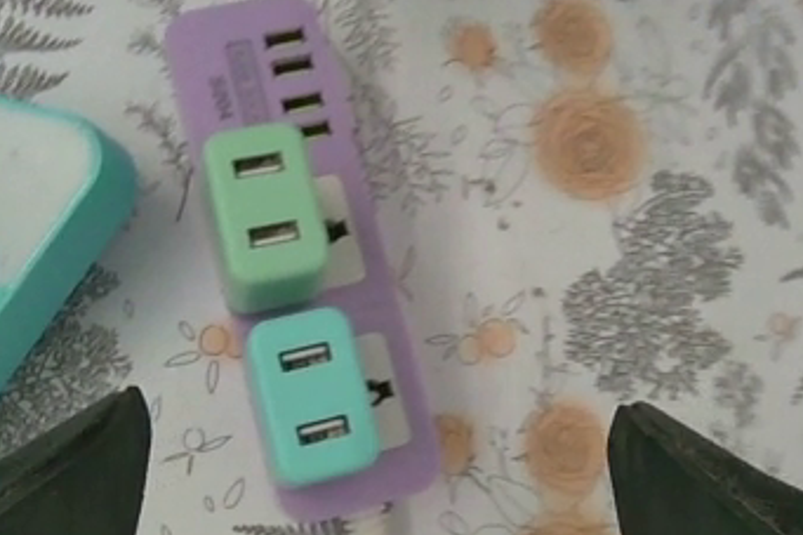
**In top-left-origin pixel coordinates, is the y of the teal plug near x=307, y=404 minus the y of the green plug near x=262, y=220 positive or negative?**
positive

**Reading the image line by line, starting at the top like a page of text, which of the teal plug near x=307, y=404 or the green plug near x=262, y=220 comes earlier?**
the green plug

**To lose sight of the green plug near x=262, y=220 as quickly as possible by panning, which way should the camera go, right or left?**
right

